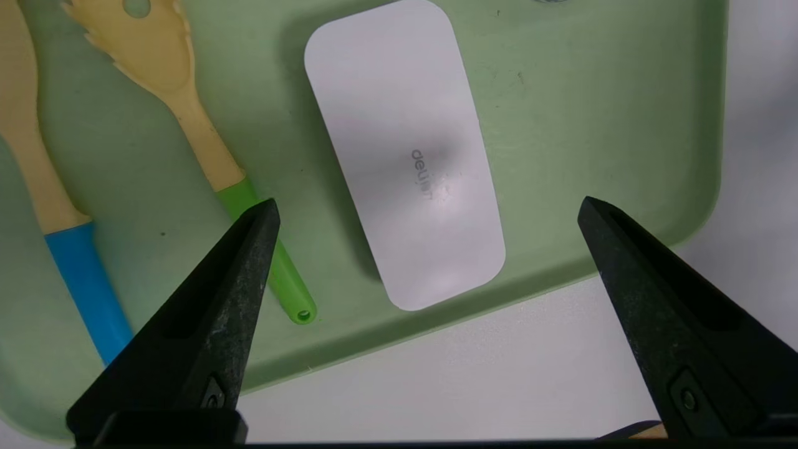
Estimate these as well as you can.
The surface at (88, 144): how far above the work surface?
0.0 cm
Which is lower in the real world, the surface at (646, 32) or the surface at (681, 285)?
The surface at (646, 32)
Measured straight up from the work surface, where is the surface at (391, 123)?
2.8 cm
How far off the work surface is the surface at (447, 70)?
2.6 cm
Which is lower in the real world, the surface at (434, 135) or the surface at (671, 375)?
The surface at (434, 135)
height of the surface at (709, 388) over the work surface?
14.6 cm
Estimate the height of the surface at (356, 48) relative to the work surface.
2.4 cm
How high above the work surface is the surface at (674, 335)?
13.6 cm
